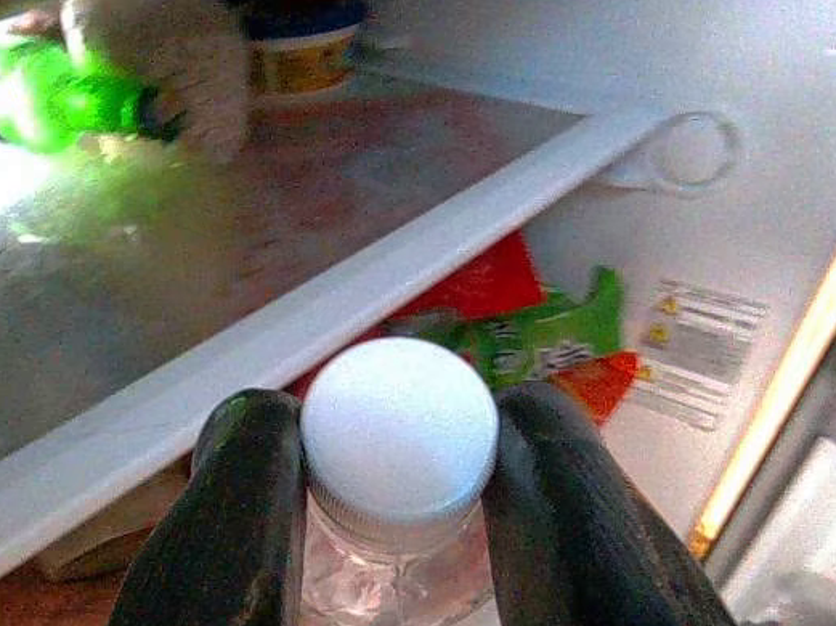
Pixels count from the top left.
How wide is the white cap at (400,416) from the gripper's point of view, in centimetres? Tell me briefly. Width-wise, the white cap at (400,416) comes in at 2.6 centimetres.
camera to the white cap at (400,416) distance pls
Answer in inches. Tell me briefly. In camera coordinates, the white cap at (400,416) has a depth of 3.6 inches.
